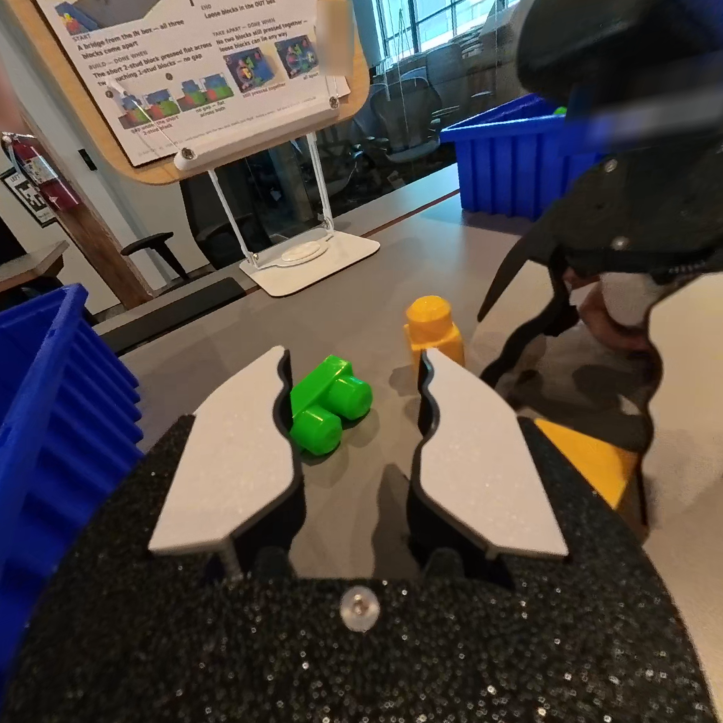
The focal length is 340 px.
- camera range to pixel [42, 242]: 286.6 cm
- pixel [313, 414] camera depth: 20.1 cm
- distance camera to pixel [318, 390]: 21.2 cm
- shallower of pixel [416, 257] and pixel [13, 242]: Pixel [416, 257]
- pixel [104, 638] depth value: 4.7 cm
